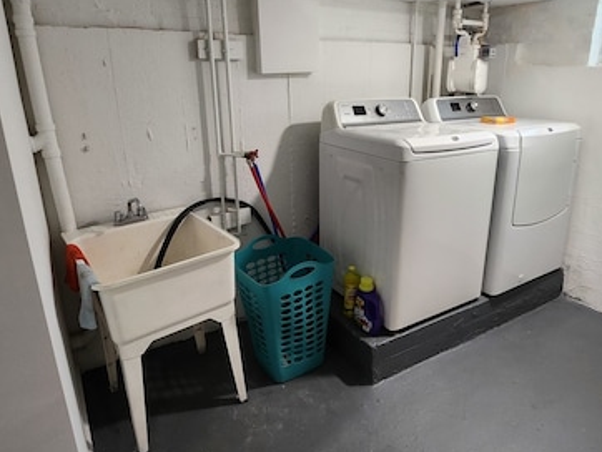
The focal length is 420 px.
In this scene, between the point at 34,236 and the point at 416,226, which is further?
the point at 416,226

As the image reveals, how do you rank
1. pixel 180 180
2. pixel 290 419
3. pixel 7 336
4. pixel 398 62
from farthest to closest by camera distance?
pixel 398 62 → pixel 180 180 → pixel 290 419 → pixel 7 336

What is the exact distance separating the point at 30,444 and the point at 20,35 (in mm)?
1395

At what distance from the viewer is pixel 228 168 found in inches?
85.4

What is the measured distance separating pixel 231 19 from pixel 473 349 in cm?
202

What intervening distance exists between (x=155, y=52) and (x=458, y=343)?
2.00m

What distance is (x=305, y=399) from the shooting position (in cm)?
182

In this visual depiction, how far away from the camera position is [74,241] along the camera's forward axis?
5.61 feet

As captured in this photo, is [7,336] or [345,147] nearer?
[7,336]

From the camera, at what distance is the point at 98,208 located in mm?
1940

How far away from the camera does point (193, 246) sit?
1.95 metres

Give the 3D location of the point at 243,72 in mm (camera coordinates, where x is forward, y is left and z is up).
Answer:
(2087, 273, 765)

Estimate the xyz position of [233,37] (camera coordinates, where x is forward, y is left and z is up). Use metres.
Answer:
(2.02, 0.31, 0.91)

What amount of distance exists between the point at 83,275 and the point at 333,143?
1.24m

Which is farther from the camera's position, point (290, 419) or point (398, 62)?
point (398, 62)

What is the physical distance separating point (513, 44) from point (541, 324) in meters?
1.74

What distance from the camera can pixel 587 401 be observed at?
1.70 metres

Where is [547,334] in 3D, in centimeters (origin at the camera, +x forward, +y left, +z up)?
(213, -132, -58)

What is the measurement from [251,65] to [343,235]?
0.97 m

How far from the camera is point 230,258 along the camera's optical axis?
63.4 inches

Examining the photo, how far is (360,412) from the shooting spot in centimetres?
173

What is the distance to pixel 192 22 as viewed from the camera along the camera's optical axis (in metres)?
1.94

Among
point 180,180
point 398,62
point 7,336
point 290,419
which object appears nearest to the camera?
point 7,336
